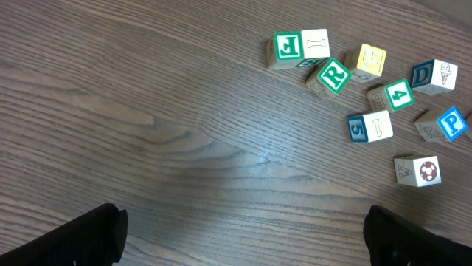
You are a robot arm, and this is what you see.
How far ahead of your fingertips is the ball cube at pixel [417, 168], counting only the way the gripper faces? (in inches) Roughly 5.7 in ahead of the tips.
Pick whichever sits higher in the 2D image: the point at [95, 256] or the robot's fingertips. In the 2D image, the robot's fingertips appear higher than the point at [95, 256].
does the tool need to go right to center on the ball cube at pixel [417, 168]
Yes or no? Yes.
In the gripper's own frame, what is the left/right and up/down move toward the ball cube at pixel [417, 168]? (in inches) Move the gripper 7.7 in to the right and 3.0 in down.
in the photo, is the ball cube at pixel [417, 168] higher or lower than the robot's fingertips In the photo, the ball cube at pixel [417, 168] appears higher than the robot's fingertips.
